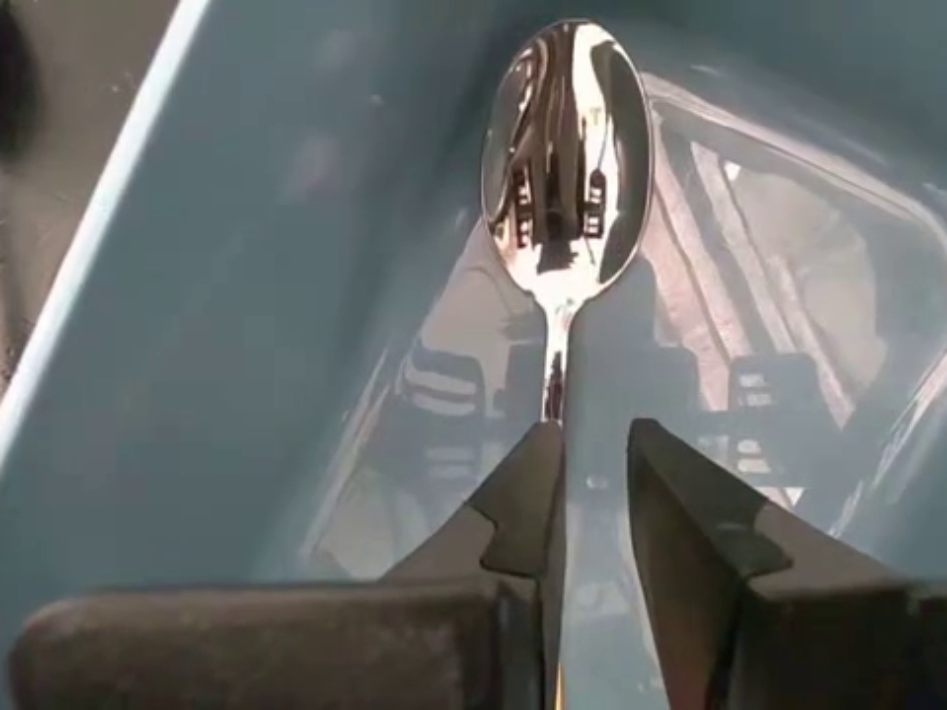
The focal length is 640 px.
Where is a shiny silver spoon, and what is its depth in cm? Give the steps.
Pixel: (569, 156)
Endpoints: (486, 219), (644, 219)
Apparent span = 644 - 486 = 158 px
Physical span: about 3.1 cm
Depth = focal length * physical span / apparent span = 640 * 3.1 / 158 = 12.6 cm
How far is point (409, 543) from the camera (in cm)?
15.1
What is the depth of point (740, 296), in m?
0.139
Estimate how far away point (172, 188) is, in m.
0.074
